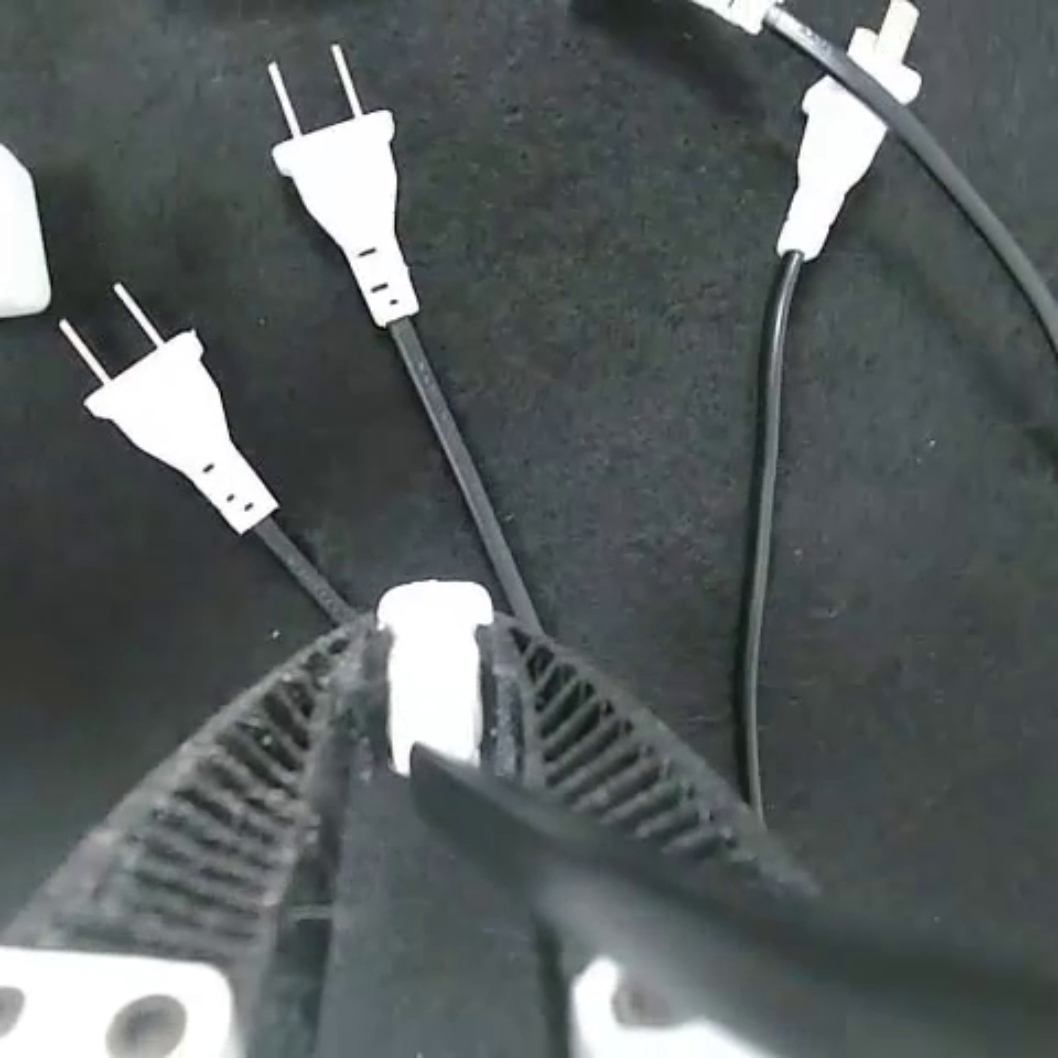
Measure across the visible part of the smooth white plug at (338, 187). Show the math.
Physical size ≈ 2.0 cm
Edges: (297, 193), (395, 180)
Size in the image = √((395 − 297)² + (193 − 180)²) = 99 px
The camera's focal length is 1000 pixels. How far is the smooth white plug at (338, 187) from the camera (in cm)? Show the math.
Depth = focal length × physical size / size in the image = 1000 × 2.0 / 99 = 20.2 cm
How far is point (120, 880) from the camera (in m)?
0.086
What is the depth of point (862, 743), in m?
0.222
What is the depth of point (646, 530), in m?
0.214
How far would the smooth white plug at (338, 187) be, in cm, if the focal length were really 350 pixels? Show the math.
Depth = focal length × physical size / size in the image = 350 × 2.0 / 99 = 7.1 cm
